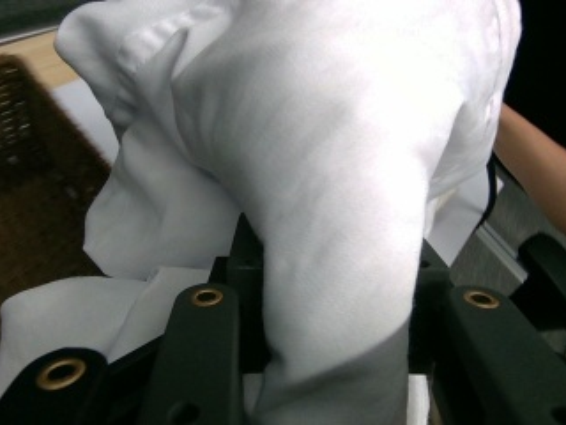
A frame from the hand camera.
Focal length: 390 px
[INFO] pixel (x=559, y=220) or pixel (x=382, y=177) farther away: pixel (x=559, y=220)
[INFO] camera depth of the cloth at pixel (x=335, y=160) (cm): 7.7
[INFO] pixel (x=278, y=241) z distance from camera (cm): 8.0
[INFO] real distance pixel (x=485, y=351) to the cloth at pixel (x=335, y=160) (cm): 4.2
